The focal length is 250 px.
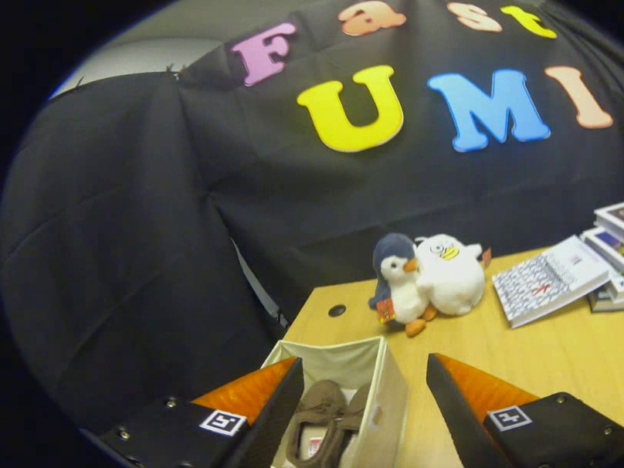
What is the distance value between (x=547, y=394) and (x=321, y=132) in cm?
92.9

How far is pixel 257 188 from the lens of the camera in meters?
0.896

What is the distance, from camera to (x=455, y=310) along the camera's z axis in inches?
17.40

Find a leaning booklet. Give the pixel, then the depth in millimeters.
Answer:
[547, 278], 337 millimeters

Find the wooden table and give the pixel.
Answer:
[581, 360]

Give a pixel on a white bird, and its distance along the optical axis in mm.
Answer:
[450,273], 437 mm

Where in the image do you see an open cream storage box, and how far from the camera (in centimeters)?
(384, 418), 22.0 centimeters

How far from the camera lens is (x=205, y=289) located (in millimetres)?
847

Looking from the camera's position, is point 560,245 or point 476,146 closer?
point 560,245

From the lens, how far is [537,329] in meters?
0.295

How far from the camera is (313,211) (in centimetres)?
85.8

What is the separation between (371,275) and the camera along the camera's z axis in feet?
2.817

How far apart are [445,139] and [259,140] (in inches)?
23.61

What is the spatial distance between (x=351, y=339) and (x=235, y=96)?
3.262 feet

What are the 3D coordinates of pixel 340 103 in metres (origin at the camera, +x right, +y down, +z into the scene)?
(0.065, -0.474, 0.696)

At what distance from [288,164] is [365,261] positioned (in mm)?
462

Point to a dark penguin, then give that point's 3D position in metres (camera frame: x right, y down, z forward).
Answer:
(396, 283), at (0.165, 0.110, 0.470)

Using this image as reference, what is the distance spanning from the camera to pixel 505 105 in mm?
489

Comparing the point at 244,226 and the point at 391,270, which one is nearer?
the point at 391,270

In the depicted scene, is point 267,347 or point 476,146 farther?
point 267,347

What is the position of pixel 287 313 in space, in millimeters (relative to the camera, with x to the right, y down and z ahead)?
(-123, 413, 1107)

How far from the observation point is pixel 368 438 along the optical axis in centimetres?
17.3
